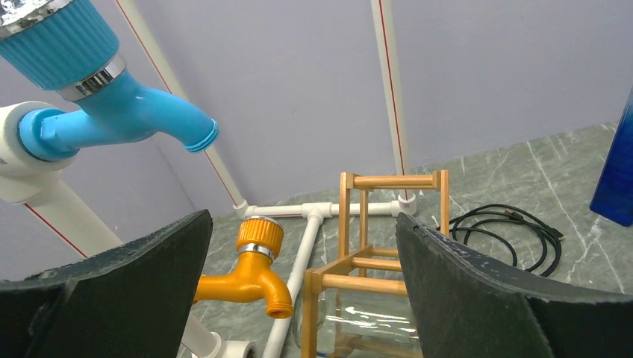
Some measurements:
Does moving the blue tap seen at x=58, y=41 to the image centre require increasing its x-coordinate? Yes
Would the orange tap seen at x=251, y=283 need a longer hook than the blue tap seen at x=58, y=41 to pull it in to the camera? Yes
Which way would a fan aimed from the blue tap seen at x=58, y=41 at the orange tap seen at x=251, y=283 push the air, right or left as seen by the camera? Right
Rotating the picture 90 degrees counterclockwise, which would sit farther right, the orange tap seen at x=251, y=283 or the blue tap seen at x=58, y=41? The orange tap
